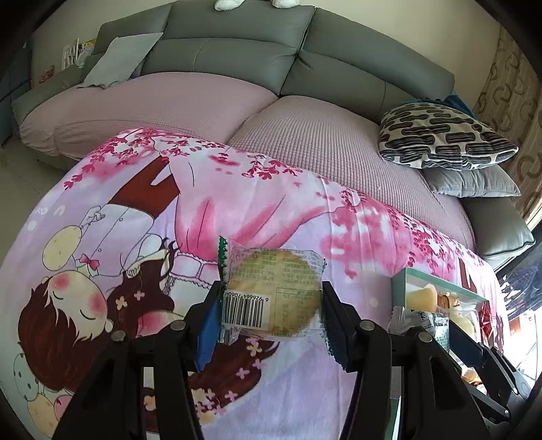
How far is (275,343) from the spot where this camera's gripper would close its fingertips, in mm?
79

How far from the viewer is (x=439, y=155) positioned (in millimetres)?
358

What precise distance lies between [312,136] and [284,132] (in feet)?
0.211

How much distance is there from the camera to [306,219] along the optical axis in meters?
0.271

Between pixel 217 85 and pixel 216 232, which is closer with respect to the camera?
pixel 216 232

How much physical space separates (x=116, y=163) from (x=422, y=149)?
24.93 inches

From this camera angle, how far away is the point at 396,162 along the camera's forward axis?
425 mm

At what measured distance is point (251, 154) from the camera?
1.134 feet

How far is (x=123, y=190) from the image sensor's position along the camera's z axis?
0.715 feet

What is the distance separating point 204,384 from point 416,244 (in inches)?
14.23

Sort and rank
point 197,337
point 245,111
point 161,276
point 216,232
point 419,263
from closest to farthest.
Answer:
1. point 197,337
2. point 161,276
3. point 216,232
4. point 419,263
5. point 245,111

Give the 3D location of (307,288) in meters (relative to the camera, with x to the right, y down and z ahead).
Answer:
(0.020, 0.029, 0.106)

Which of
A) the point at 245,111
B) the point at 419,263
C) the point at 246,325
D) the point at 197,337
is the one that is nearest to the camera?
the point at 197,337

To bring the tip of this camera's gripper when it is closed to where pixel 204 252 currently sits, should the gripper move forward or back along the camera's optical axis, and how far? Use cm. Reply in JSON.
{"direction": "forward", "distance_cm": 7.8}

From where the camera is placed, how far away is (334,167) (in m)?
0.377

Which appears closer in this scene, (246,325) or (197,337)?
(197,337)

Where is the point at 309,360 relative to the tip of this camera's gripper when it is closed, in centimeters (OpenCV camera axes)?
(3.8, 8.6, 3.7)

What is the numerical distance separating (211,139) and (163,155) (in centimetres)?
14.5

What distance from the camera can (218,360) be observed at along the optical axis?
153 mm

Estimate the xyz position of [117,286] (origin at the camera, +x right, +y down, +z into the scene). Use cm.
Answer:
(-15.3, 5.3, 16.3)

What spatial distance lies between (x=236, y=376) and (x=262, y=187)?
23.5 centimetres

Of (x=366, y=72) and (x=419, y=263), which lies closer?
(x=419, y=263)

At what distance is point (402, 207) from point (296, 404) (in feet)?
1.291

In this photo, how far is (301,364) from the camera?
0.541 ft

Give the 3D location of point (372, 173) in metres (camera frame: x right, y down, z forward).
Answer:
(0.218, -0.127, 0.392)

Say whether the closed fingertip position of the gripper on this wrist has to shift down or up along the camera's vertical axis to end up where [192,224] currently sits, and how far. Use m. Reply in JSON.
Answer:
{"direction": "up", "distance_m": 0.044}

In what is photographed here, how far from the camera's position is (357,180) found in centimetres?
37.4
